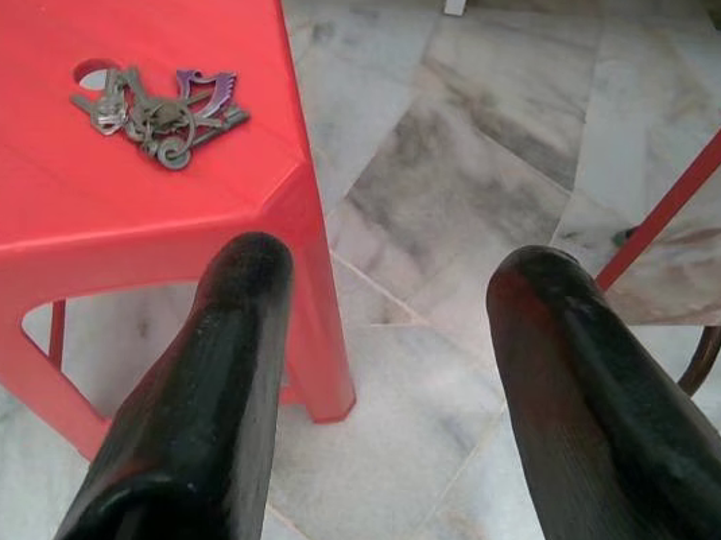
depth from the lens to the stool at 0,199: 312 millimetres.
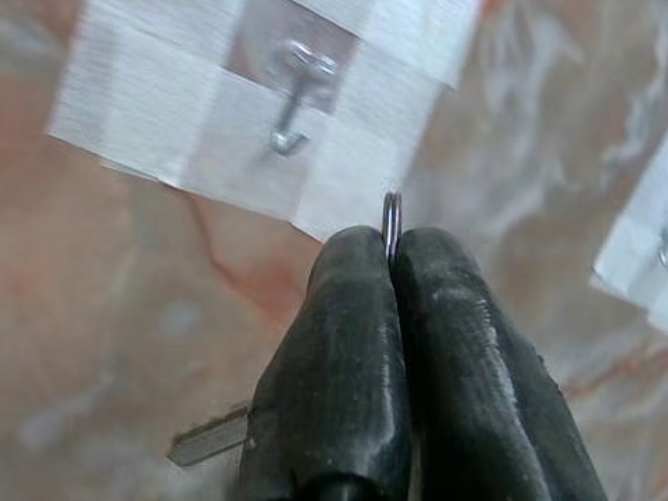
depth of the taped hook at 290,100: 148 millimetres.
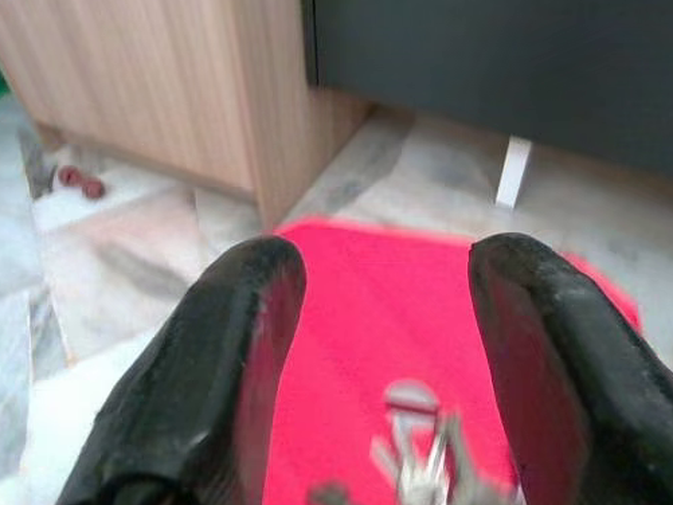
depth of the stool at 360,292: 340 millimetres.
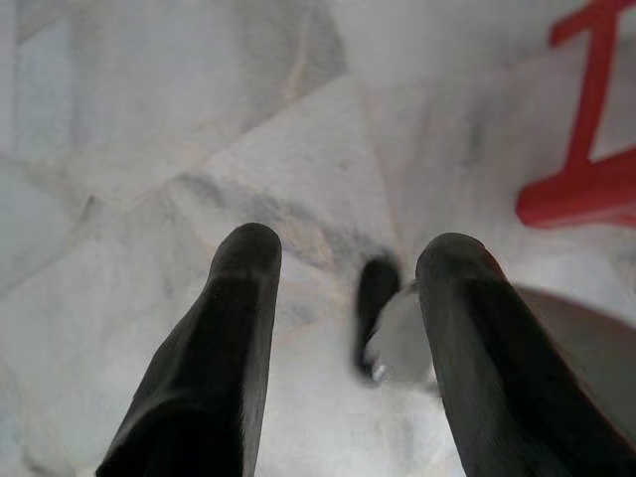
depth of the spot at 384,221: 665 millimetres.
